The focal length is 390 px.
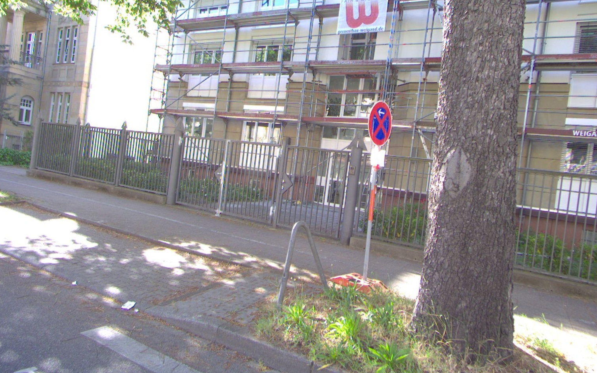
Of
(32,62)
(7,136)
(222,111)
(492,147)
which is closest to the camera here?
(492,147)

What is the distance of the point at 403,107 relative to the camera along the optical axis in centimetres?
1406

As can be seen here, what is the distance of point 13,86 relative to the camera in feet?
79.5

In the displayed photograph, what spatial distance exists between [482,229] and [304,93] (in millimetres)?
12072

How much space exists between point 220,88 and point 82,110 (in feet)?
36.2

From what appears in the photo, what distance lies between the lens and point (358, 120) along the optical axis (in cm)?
1352

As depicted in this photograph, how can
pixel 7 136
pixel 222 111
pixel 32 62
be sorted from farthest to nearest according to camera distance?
pixel 32 62, pixel 7 136, pixel 222 111

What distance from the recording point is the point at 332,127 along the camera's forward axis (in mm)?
15533

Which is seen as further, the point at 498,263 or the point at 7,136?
the point at 7,136

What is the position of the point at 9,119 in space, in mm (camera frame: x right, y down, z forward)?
(-17087, -3800, 23228)

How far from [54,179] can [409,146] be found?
12593 mm

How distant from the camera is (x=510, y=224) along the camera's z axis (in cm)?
321

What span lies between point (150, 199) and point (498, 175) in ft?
33.5

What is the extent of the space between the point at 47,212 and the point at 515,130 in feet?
29.9

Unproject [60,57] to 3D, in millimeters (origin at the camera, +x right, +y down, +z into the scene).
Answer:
(-15040, -7811, 24706)

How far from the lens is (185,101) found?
62.7 feet

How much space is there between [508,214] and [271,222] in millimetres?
6807

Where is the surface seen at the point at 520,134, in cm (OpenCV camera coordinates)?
(177, -40, 310)

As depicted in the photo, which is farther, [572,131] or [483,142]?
[572,131]

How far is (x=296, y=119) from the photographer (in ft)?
48.5

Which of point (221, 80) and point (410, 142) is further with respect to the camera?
point (221, 80)

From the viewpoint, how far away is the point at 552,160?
1157 centimetres

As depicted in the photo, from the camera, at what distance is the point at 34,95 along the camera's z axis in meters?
25.4
